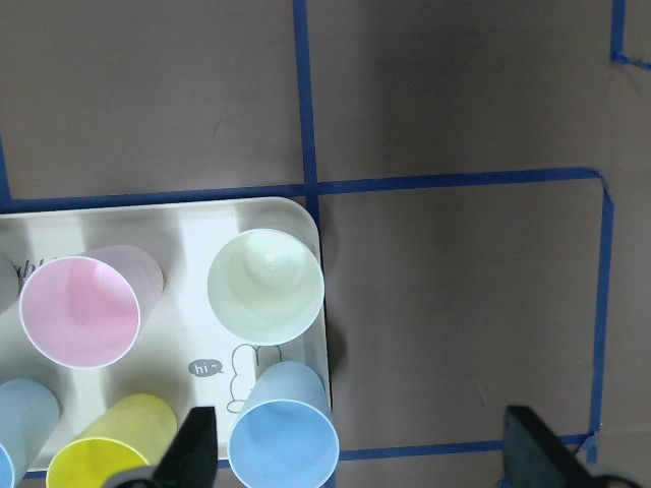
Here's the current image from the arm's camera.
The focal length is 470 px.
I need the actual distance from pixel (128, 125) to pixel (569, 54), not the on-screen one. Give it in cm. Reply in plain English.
Best guess: 33.7 centimeters.

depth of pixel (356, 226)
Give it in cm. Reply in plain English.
That's 37.8 centimeters.

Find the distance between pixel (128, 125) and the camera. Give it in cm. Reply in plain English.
The camera is 35.6 centimeters from pixel (128, 125).

